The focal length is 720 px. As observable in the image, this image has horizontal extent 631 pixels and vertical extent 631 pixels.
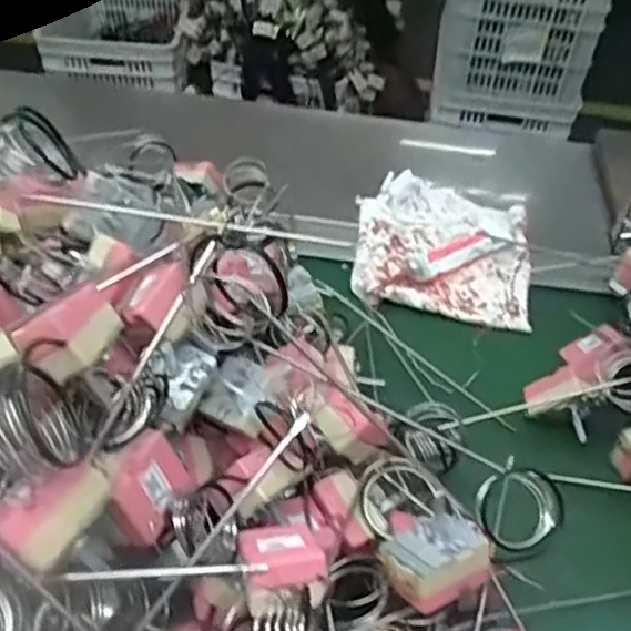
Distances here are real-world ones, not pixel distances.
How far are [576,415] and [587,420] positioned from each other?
19 mm

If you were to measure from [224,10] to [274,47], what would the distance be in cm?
13.6

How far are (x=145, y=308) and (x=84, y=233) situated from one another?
0.246 ft

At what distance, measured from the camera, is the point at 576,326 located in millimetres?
561

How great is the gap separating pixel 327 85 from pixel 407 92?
279 millimetres

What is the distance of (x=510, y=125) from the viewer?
5.600ft

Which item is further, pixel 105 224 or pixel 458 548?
pixel 105 224

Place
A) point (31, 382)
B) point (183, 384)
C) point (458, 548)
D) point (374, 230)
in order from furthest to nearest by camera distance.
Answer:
point (374, 230)
point (183, 384)
point (458, 548)
point (31, 382)

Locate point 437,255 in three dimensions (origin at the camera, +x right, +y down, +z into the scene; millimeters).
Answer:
(105, -48, 630)

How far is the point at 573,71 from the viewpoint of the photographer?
1601 millimetres

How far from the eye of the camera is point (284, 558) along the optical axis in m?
0.30

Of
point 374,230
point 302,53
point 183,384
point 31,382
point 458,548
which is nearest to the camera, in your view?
point 31,382

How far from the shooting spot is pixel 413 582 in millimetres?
322

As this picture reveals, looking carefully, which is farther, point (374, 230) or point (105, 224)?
point (374, 230)

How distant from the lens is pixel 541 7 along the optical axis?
5.082 feet

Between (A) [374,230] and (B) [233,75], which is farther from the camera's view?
(B) [233,75]

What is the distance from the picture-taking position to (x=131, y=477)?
31.3 cm

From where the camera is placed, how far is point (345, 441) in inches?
15.20

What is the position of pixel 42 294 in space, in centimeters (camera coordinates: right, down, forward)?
(-12.9, -0.8, 35.1)

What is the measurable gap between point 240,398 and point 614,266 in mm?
371

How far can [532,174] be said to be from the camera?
1783mm

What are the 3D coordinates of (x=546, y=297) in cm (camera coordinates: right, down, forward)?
(19.2, -1.2, 60.0)

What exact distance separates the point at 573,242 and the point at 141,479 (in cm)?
164.4
